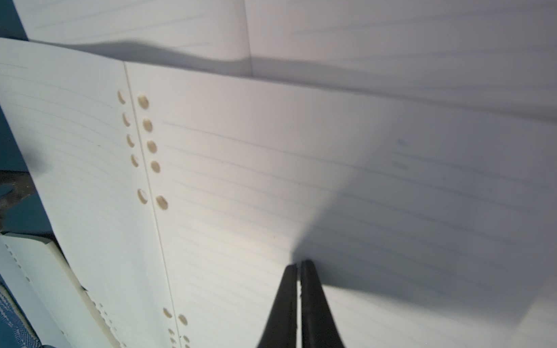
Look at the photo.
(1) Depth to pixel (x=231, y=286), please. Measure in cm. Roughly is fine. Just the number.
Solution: 13
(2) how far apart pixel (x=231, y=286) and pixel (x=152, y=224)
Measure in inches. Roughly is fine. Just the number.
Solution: 2
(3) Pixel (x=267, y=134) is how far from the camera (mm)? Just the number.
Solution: 83
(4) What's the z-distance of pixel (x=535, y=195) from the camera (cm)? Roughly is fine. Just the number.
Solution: 6
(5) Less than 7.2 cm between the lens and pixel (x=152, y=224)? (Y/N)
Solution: N
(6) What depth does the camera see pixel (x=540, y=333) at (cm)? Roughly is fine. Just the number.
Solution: 7
